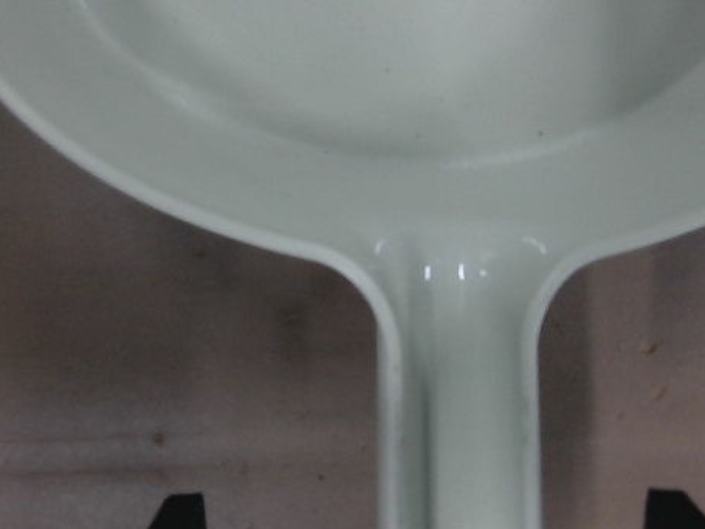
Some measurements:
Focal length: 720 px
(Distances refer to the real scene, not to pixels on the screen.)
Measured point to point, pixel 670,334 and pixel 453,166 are 8.0 cm apart.
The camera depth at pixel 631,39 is 18.6 cm.
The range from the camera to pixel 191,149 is 16.8 cm.
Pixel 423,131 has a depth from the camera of 19.1 cm.
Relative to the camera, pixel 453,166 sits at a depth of 19.2 cm.
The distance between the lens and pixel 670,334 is 20.6 cm.
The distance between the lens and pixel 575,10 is 18.5 cm.
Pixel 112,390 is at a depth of 20.7 cm.
